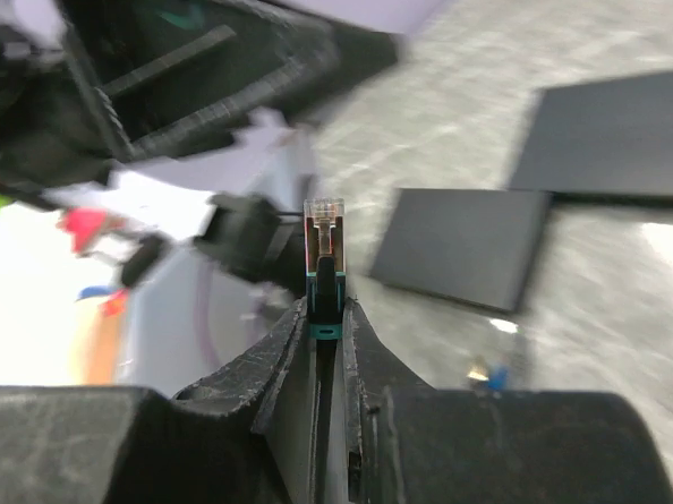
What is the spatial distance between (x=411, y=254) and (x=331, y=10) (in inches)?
15.26

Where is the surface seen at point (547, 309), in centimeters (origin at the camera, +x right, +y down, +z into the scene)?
(15.9, 4.4, 33.2)

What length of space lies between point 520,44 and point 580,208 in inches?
8.46

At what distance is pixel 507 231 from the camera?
0.354 metres

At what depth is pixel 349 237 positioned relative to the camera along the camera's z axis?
0.529 meters

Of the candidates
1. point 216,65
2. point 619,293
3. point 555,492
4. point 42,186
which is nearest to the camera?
point 555,492

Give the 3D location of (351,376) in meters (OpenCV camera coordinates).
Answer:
(0.003, 0.024, 0.084)

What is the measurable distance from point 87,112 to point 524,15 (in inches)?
17.73

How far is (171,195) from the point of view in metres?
0.461

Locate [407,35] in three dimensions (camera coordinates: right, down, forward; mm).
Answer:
(102, -313, 642)

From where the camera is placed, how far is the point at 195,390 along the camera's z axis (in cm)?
7.6

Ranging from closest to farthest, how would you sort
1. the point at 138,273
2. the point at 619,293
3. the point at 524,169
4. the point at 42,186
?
1. the point at 42,186
2. the point at 619,293
3. the point at 524,169
4. the point at 138,273

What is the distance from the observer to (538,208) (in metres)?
0.342

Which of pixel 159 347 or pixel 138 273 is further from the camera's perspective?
pixel 138 273

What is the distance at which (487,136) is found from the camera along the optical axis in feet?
1.447

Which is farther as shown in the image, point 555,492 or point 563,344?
point 563,344

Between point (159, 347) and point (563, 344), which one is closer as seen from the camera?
point (563, 344)

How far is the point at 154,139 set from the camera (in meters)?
0.164

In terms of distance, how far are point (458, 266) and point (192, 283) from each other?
21.20 inches

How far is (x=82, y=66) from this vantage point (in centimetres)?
15.8

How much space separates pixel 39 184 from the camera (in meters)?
0.261

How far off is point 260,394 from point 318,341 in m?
0.067

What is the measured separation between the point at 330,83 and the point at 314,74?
8.2 cm
